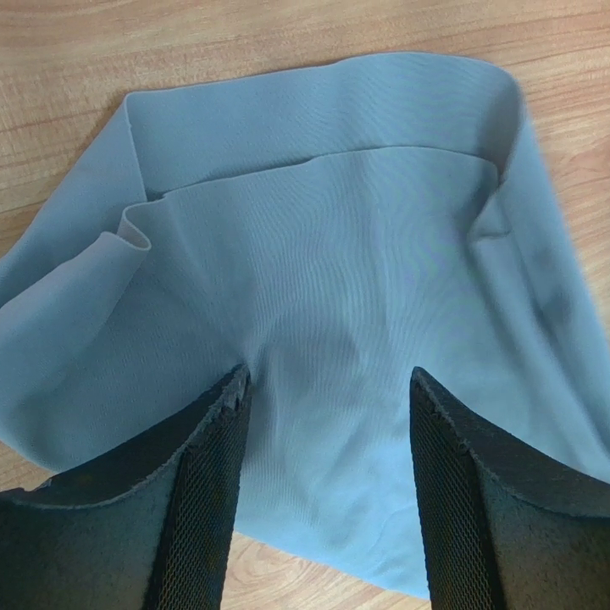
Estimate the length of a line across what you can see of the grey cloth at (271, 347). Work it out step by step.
True size ≈ 17.7 cm
Edge pixels: (3, 441), (569, 243)
Size in pixels = √((569 - 3)² + (441 - 243)²) = 600 px
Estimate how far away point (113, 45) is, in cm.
11.7
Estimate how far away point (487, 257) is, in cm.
17.6
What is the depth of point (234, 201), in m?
0.14
